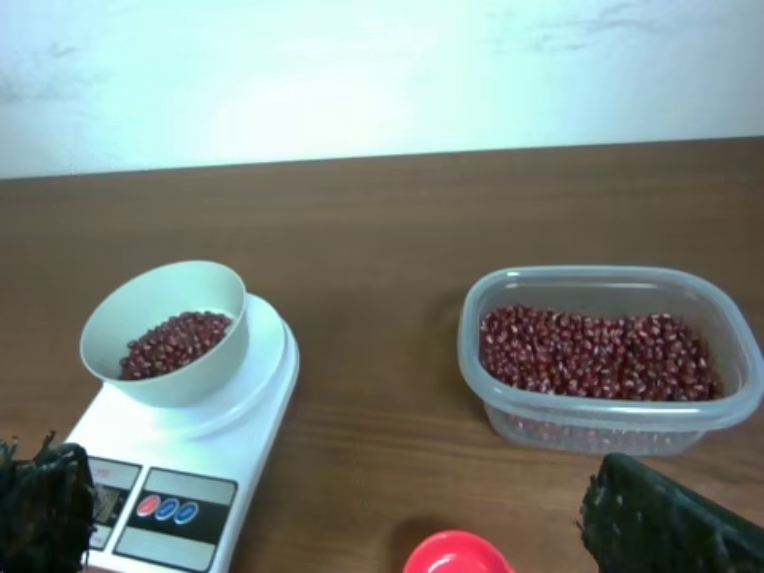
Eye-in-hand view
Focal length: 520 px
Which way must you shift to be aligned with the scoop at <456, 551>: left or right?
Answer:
Looks like right.
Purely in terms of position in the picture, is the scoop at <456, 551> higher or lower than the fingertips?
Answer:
In the picture, the scoop at <456, 551> appears lower than the fingertips.
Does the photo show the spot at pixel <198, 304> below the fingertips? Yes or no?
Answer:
No.
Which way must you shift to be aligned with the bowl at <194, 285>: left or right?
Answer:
Looks like left.
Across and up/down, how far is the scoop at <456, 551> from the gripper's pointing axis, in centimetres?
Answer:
Shift 5.7 centimetres right and 17.2 centimetres down.
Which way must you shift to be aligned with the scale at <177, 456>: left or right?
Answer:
Looks like left.
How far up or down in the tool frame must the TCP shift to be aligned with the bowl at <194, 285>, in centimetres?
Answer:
Shift 10.2 centimetres down.
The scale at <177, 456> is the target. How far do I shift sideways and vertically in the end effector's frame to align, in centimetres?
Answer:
Shift 11.8 centimetres left and 18.2 centimetres down.
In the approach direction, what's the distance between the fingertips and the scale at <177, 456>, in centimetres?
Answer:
Close to 20.1 centimetres.
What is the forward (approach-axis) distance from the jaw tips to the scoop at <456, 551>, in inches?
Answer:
Around 4.7 inches forward.
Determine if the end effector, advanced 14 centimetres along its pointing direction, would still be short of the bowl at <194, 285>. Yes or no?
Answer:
Yes.
